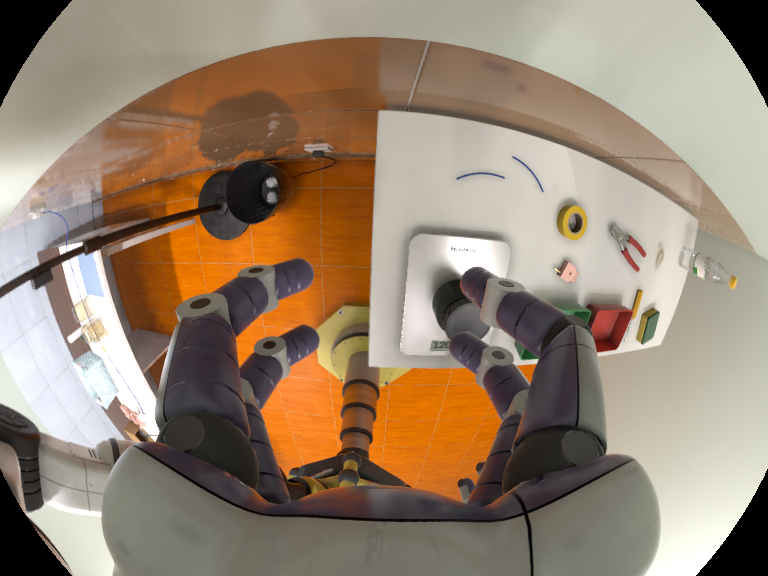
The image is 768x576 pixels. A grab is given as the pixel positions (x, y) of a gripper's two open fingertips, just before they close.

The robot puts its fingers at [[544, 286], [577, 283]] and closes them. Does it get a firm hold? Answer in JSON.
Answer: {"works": false, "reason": "slips"}

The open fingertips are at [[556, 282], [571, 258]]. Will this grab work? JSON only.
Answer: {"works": true}

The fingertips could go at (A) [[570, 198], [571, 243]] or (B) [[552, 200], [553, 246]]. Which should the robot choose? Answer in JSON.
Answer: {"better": "A", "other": "misses"}

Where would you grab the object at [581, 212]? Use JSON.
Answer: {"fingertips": [[565, 243], [574, 199]]}

